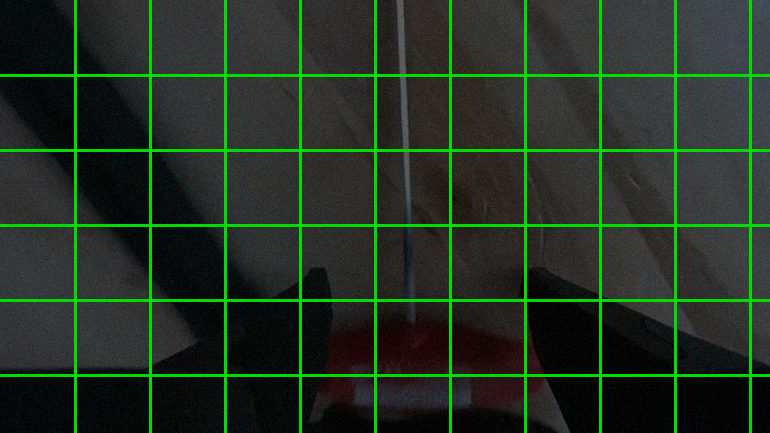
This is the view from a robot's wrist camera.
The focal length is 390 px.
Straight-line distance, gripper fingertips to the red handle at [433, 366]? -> About 2.8 cm.
